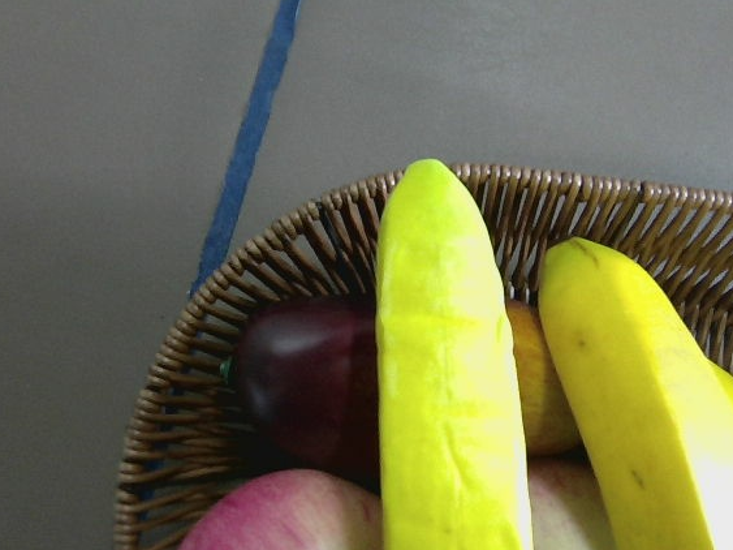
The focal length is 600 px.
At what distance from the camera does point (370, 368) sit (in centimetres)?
17.5

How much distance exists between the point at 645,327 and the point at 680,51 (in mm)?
152

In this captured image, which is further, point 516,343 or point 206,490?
point 206,490

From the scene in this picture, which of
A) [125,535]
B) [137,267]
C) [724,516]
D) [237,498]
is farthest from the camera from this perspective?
[137,267]

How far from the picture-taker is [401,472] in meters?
0.131

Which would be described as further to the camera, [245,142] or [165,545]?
[245,142]

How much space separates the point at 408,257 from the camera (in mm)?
150

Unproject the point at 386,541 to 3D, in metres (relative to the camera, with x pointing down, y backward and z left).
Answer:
(0.059, -0.132, -0.004)

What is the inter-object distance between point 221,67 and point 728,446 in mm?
217

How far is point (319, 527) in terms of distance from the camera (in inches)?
6.32

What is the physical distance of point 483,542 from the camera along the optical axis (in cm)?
12.2

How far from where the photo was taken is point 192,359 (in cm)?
19.9

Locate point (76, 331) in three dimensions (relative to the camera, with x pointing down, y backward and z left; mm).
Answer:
(23, -238, 115)

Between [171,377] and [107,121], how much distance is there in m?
0.113

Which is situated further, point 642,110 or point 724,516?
point 642,110

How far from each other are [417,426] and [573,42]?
0.190 m

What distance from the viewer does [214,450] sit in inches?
8.27

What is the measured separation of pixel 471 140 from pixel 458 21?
0.162 feet

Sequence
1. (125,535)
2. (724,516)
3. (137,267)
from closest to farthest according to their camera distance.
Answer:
(724,516) < (125,535) < (137,267)

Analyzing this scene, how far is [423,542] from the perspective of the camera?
125 mm

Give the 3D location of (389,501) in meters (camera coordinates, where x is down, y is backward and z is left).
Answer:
(0.050, -0.132, -0.005)

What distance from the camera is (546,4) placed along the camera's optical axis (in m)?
0.251

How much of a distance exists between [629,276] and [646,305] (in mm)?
10
